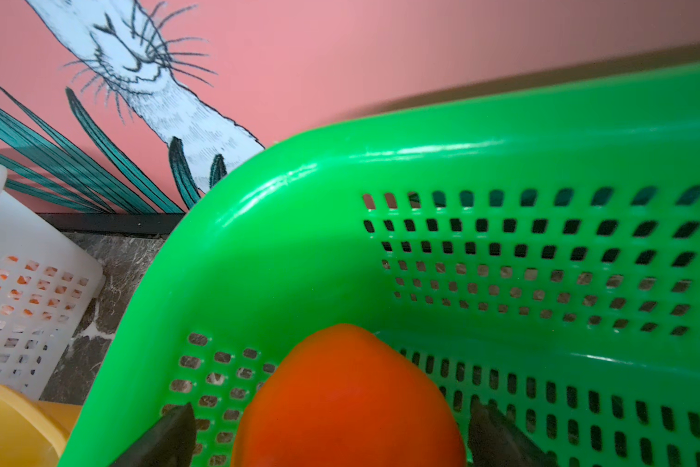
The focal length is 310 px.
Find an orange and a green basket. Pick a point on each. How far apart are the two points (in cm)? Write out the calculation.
Orange: pixel (350, 442), depth ≈ 7.9 cm
Green basket: pixel (544, 236), depth ≈ 8.9 cm
Offset in the image plane ≈ 7.5 cm
Depth offset = 8.9 − 7.9 = 1.0 cm
Distance = √(offset in the image plane² + depth offset²) = √(7.5² + 1.0²) = 7.6 cm
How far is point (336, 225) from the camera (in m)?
0.113
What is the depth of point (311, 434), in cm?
8.2
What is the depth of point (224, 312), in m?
0.116
